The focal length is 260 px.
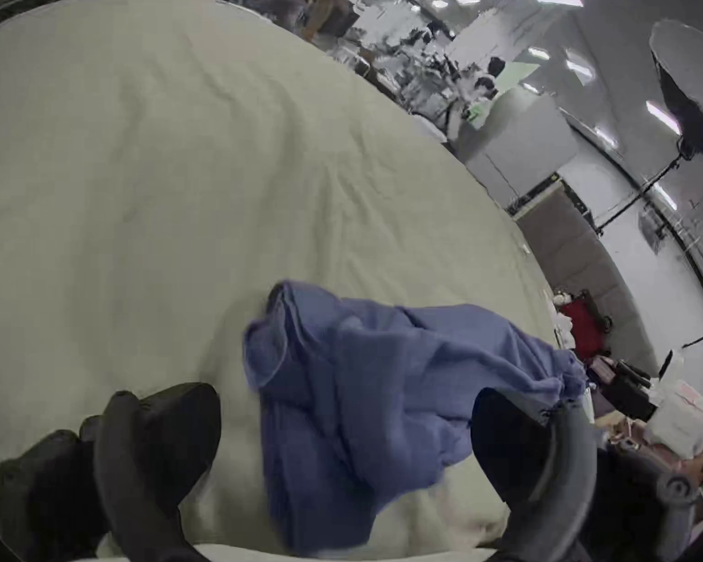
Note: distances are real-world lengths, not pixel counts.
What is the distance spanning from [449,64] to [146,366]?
3.054 meters

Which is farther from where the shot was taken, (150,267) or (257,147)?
(257,147)

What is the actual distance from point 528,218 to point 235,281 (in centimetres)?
154.1

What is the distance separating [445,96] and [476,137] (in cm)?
69.6

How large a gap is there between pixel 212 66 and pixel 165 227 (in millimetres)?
247

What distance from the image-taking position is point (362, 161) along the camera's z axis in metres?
0.286

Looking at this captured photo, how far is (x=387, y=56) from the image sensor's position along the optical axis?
2594 millimetres

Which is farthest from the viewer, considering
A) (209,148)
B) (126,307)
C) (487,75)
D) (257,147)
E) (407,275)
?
(487,75)

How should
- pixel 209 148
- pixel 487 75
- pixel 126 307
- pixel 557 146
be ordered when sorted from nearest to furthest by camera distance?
pixel 126 307 < pixel 209 148 < pixel 487 75 < pixel 557 146

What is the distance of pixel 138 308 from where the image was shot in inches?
3.13

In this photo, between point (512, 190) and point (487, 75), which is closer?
point (487, 75)

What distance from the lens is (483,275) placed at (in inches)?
14.37

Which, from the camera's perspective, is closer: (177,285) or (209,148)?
(177,285)

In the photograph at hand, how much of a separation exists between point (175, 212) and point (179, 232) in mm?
13

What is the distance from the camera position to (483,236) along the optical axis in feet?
1.623

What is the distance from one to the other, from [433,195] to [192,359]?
406mm

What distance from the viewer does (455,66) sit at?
188.3cm

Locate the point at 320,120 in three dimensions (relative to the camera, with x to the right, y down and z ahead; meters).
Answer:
(-0.038, -0.197, 0.279)

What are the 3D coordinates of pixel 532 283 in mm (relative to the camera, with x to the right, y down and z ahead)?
(554, 14, 675)

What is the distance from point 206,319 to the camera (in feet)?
0.321

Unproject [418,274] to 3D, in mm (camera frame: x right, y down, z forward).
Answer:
(61, -6, 232)

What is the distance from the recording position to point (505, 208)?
320.9cm

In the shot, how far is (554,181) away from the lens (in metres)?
3.536
